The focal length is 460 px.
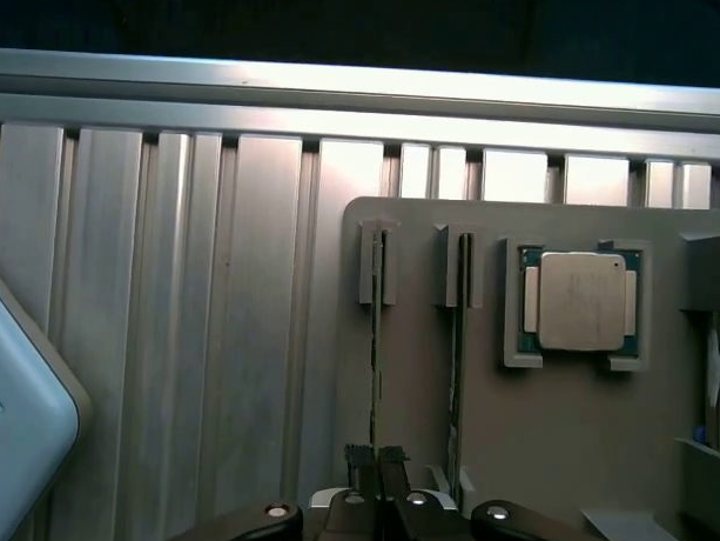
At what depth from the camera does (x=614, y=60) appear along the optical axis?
1096 mm

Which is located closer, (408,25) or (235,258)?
(235,258)

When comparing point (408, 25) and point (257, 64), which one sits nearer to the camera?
point (257, 64)

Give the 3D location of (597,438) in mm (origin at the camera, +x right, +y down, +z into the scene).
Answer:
(110, 78, 212)

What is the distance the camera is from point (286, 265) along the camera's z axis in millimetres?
224

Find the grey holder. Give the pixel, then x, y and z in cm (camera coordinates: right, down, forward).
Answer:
(565, 452), at (9.5, 8.4, 21.2)

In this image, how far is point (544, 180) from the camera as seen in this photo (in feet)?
0.742

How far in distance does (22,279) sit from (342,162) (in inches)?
6.59

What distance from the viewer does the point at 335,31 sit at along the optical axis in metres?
1.091

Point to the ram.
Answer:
(376, 334)

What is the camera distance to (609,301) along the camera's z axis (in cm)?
20.2

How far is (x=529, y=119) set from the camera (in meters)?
0.230

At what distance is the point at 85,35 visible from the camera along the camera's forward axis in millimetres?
1087

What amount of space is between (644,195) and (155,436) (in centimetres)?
26.6

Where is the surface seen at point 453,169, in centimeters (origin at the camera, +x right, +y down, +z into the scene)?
(4.6, -4.9, 22.7)

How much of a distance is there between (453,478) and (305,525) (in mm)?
114

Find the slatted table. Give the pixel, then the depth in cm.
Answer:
(179, 299), 22.4 cm

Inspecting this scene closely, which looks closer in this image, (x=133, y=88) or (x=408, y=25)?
(x=133, y=88)

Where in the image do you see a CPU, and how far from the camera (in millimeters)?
[583, 302], 202 millimeters

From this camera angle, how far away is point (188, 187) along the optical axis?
22.7cm

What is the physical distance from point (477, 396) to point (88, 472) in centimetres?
19.0
